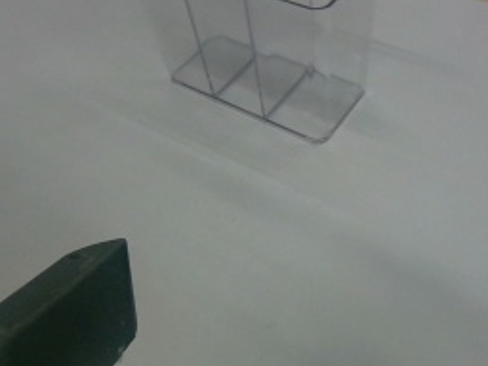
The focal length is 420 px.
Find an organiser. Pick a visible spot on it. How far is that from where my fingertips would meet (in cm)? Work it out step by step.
Where the fingertips would meet: pixel (327, 250), depth ≈ 11.2 cm
Organiser: pixel (277, 61), depth ≈ 21.2 cm
Ahead = object depth − fingertip depth = 21.2 − 11.2 = 10.0 cm
Right of the fingertips ≈ -1.8 cm
Down from the fingertips ≈ -9.1 cm
Total distance = √(ahead² + right² + down²) = √(10.0² + (-1.8)² + (-9.1)²) = 13.6 cm
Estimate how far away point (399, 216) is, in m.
0.220
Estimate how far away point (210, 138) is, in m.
0.257
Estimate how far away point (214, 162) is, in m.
0.247
